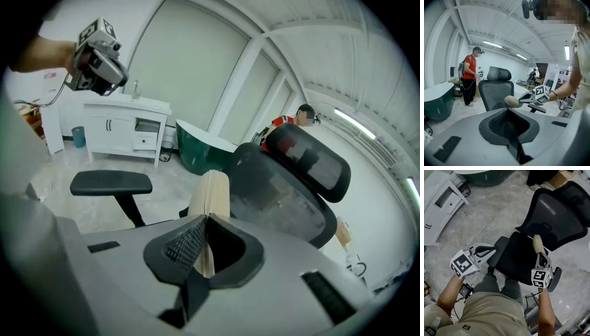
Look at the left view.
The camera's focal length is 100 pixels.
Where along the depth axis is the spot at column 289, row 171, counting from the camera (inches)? 12.7 in.
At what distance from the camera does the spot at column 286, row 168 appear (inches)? 13.1 in.
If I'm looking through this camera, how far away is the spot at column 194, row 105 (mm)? 1523 mm.
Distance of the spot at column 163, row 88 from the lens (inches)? 46.1 in.
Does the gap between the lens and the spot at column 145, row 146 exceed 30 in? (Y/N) Y.
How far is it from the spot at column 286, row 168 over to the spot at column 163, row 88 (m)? 1.748 m.
